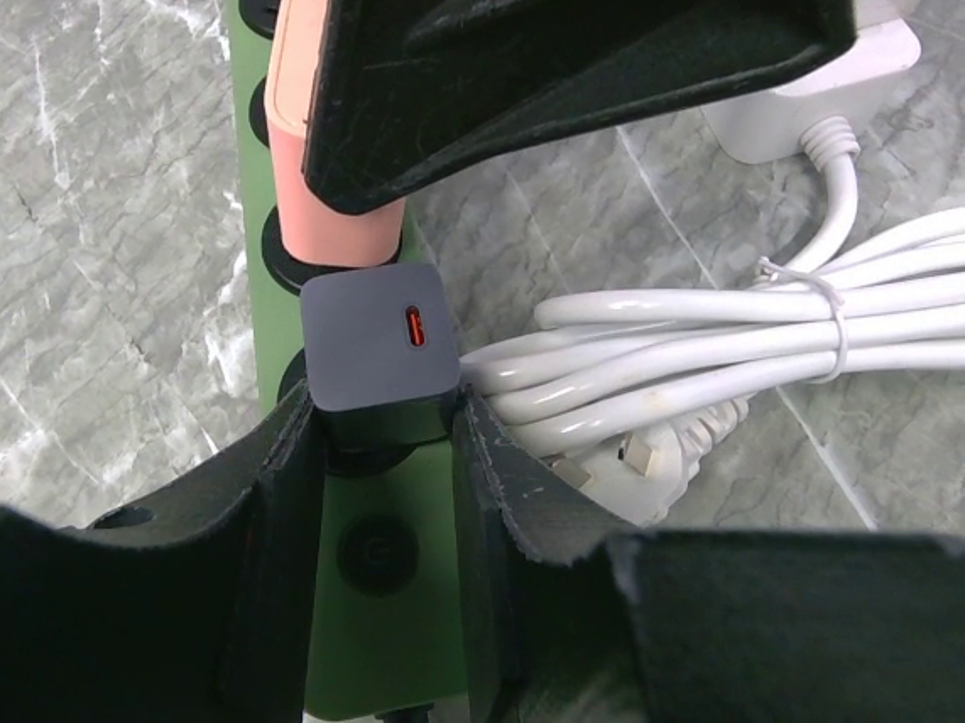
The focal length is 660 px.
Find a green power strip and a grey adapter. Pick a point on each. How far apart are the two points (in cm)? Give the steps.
Green power strip: at (387, 651), depth ≈ 13.6 cm
Grey adapter: at (381, 347), depth ≈ 12.3 cm
Gap across the image ≈ 6.3 cm
Depth gap = 13.6 - 12.3 = 1.3 cm
Total distance = √(gap across the image² + depth gap²) = √(6.3² + 1.3²) = 6.4 cm
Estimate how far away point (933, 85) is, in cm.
21.8
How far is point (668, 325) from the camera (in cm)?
15.7
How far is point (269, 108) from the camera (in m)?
0.113
